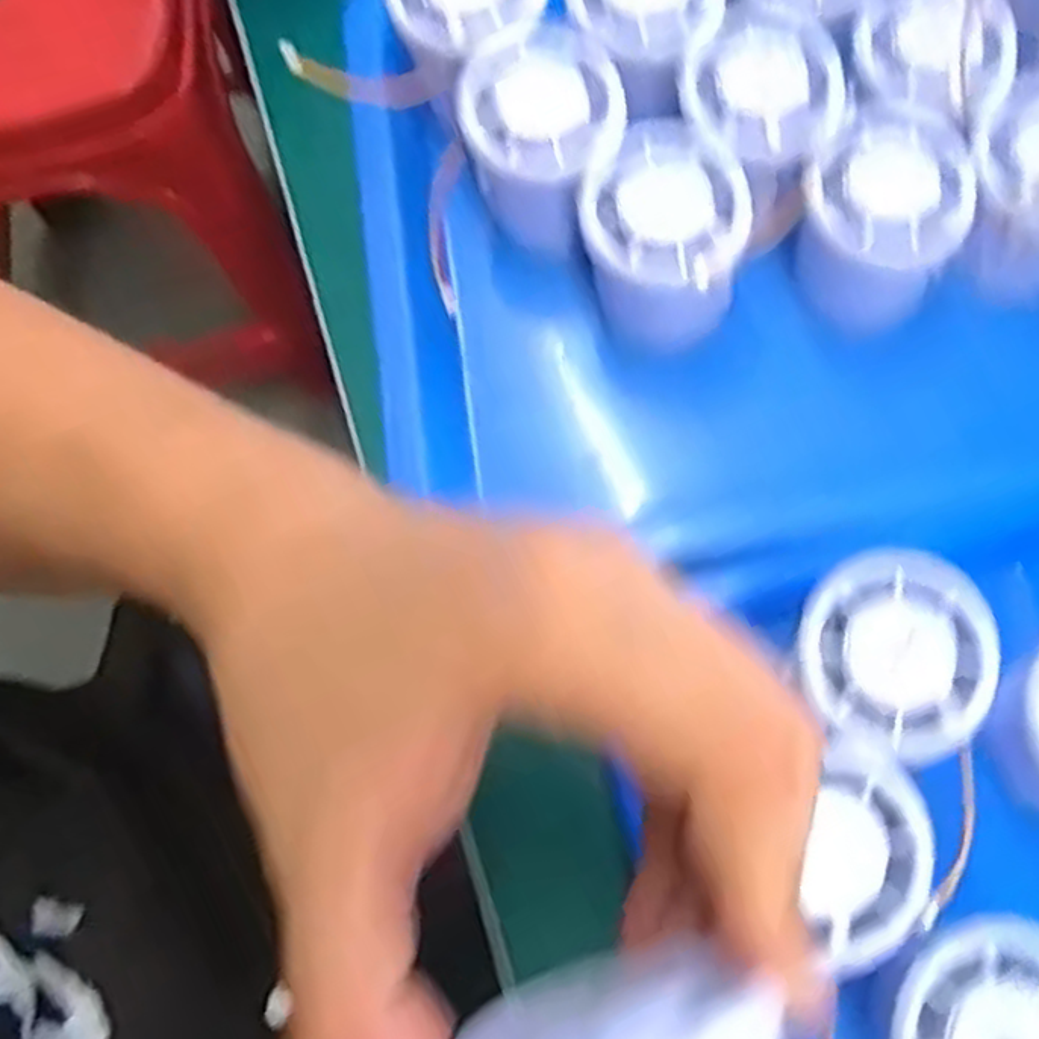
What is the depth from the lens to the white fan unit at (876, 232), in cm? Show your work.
Edges: (877, 102), (877, 332)
True size across the line of sight: about 8.1 cm
Size in pixels = 332 - 102 = 230 px
Focal length: about 1010 px
Distance from the camera = focal length * true size / size in pixels = 1010 * 8.1 / 230 = 35.6 cm
